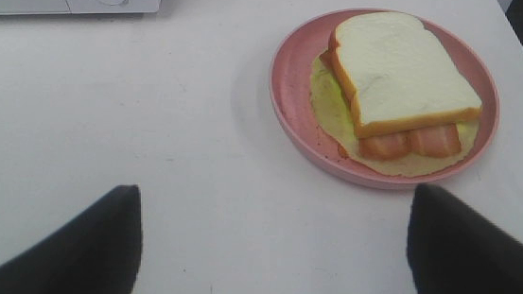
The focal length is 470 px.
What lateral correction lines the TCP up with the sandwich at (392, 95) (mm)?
102 millimetres to the right.
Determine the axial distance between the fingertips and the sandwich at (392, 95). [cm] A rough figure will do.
27 centimetres.
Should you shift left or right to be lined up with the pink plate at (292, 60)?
Right.
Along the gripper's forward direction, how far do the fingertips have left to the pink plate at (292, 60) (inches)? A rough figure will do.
14 inches.
